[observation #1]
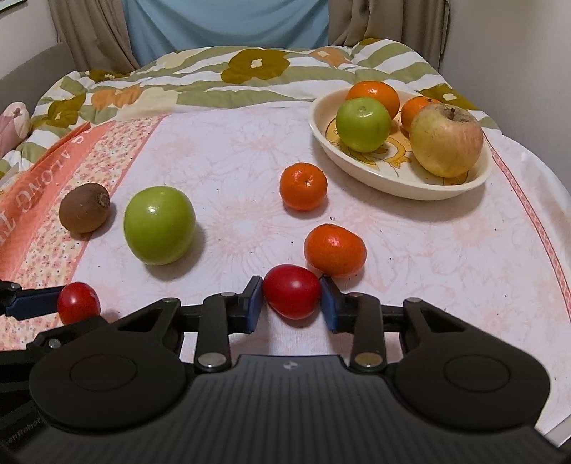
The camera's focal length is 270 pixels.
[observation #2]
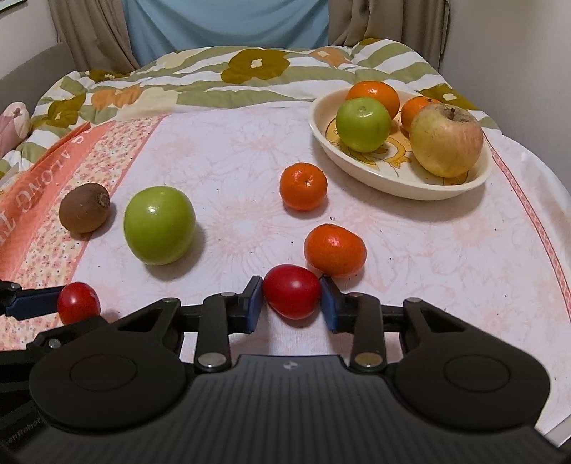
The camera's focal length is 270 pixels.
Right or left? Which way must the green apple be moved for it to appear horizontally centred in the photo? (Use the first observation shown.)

Right.

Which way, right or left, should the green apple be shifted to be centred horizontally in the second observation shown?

Right.

